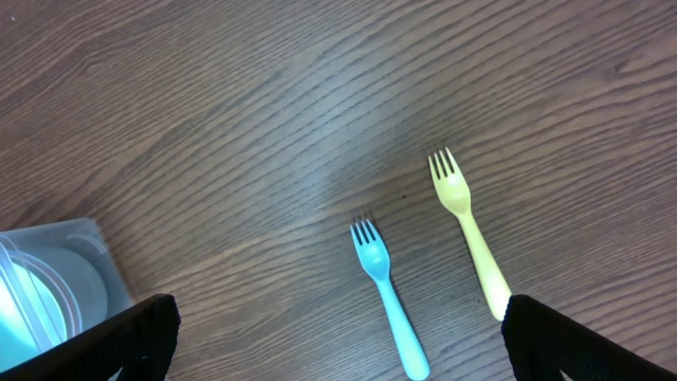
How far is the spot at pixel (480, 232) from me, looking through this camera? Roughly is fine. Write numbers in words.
Two hundred ninety-four millimetres.
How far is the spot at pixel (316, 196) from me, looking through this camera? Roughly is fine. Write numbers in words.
Three hundred one millimetres.
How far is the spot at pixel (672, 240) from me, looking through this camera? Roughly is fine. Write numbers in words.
Two hundred eighty-three millimetres.
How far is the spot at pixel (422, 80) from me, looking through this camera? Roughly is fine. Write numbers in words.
Two hundred eighty-one millimetres.
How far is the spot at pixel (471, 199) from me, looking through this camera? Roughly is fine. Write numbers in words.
Two hundred ninety-two millimetres.
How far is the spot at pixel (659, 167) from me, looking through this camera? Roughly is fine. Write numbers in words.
Two hundred seventy-seven millimetres.
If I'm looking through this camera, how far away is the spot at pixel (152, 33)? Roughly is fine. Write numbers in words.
Two hundred ninety-three millimetres.
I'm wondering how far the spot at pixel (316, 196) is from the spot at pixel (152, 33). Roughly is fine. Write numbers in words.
One hundred ninety-nine millimetres.
